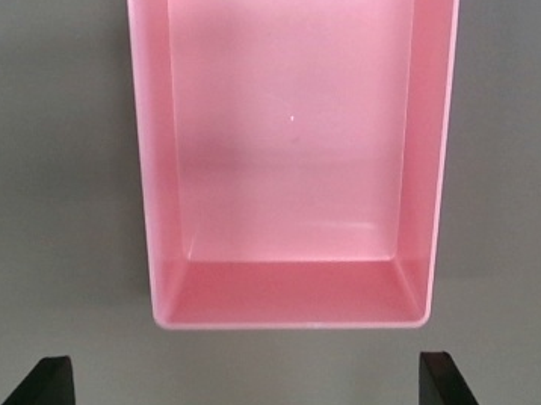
Measured only along the gripper's pointing direction, how far away from the fingertips is the pink bin at (x=293, y=61)?
Answer:
38.5 cm forward.
For alignment with the pink bin at (x=293, y=61), would you move the gripper left or right?
Answer:
Easy: right.
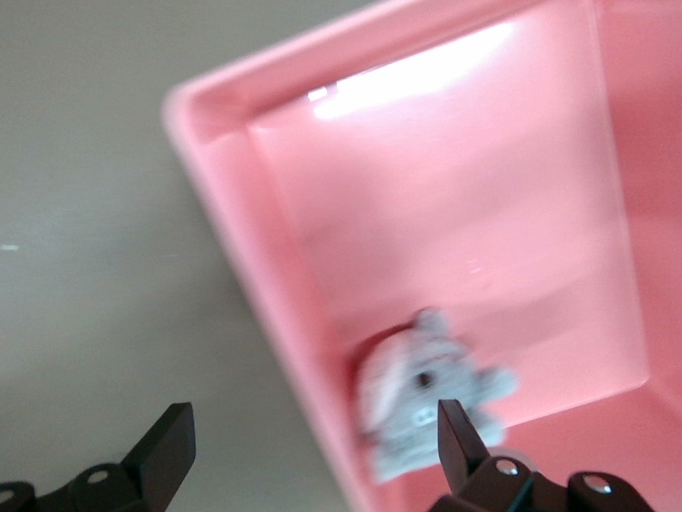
Measured only along the gripper's pointing direction, how far away from the fingertips is the pink bin at (x=467, y=157)?
Answer:
12.1 cm forward.
For alignment with the grey plush toy at (x=418, y=367), would you move the gripper left or right?
Answer:
Easy: right.
